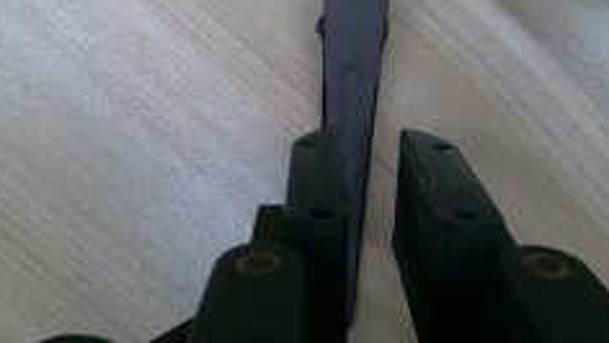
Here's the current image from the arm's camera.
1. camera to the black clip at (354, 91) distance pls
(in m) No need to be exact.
0.10
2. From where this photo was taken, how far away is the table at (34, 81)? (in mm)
124
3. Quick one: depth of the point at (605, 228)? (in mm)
119
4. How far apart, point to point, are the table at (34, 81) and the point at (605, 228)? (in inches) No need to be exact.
5
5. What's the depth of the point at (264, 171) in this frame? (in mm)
123
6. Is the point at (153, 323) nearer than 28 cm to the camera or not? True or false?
True.
